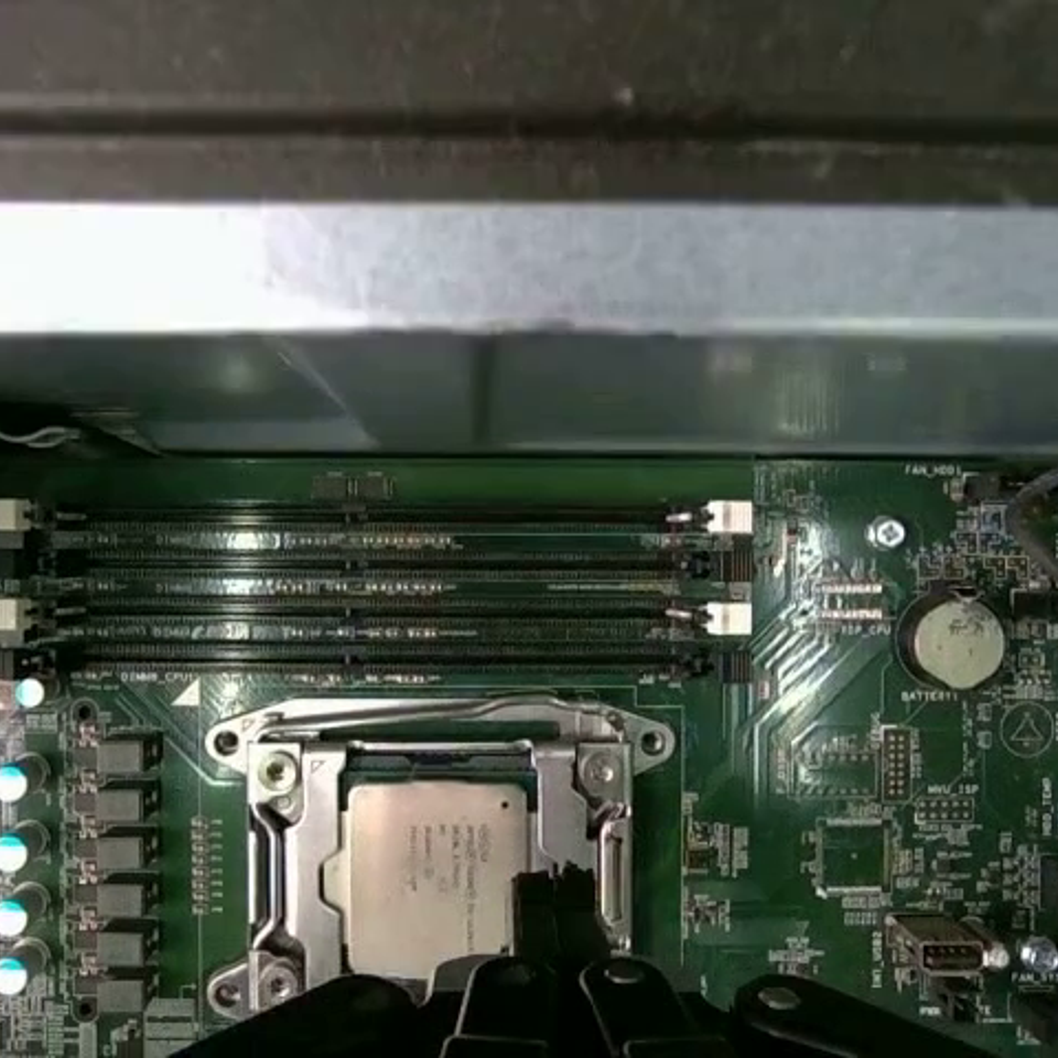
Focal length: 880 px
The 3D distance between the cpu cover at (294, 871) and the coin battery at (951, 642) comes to 15.0 centimeters.
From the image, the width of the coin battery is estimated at 2.3 centimeters.
